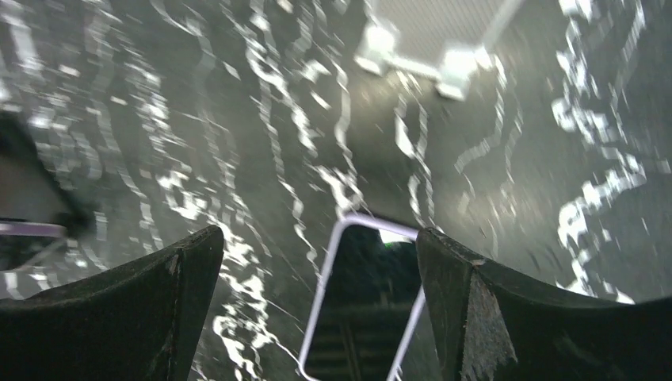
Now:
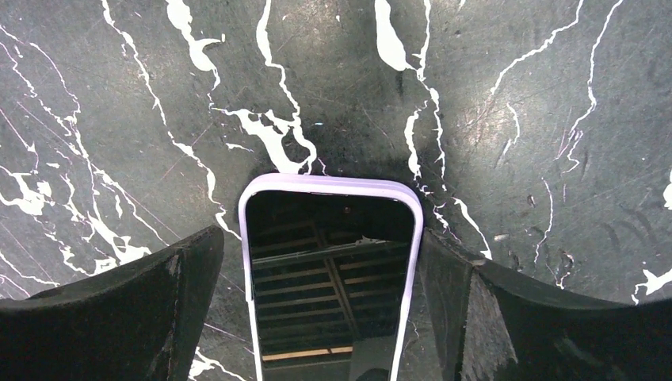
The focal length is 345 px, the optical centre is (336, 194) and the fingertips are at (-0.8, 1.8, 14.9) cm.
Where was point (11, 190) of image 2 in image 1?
[179, 201]
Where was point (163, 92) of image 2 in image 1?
[281, 154]
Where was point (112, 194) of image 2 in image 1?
[240, 210]
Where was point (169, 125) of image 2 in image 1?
[280, 172]
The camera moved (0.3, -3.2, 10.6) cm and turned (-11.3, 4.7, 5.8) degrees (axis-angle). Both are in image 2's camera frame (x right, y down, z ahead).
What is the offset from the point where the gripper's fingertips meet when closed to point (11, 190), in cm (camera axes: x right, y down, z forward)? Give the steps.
Match in image 1: (179, 201)
Lens distortion: small
Corrected for the turn = (179, 201) rotated by (11.3, -4.7, -5.8) degrees = (139, 150)
Shift in x = 139 - 11 = 128 px
Pixels from centre = 139 - 336 = -197 px
Depth = (focal length × move right - pixels from centre × move ahead) / shift = (345 × 0.3 - (-197) × 10.6) / 128 = (103.5 - (-2088.2)) / 128 = 2191.7 / 128 = 17.1 cm
Right of the camera ≈ -16.4 cm
Down from the camera ≈ -0.2 cm
Offset = (right, down, depth) - fingertips = (-16.4, -0.2, 17.1) - (-0.8, 1.8, 14.9) = (-15.6, -2.0, 2.2) cm
Between the fingers? no
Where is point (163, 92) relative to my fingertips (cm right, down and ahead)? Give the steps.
Match in image 1: (281, 154)
Lens distortion: small
Corrected for the turn = (281, 154) rotated by (11.3, -4.7, -5.8) degrees = (241, 89)
Shift in x = 241 - 163 = 78 px
Pixels from centre = 241 - 336 = -95 px
Depth = (focal length × move right - pixels from centre × move ahead) / shift = (345 × 0.3 - (-95) × 10.6) / 78 = (103.5 - (-1007)) / 78 = 1110.5 / 78 = 14.2 cm
Right of the camera = (x - centre x) × depth / focal length = (163 - 336) × 14.2 / 345 = -7.1 cm
Down from the camera = (y - centre y) × depth / focal length = (92 - 194) × 14.2 / 345 = -4.2 cm
Offset = (right, down, depth) - fingertips = (-7.1, -4.2, 14.2) - (-0.8, 1.8, 14.9) = (-6.3, -6.0, -0.7) cm
Between the fingers? no
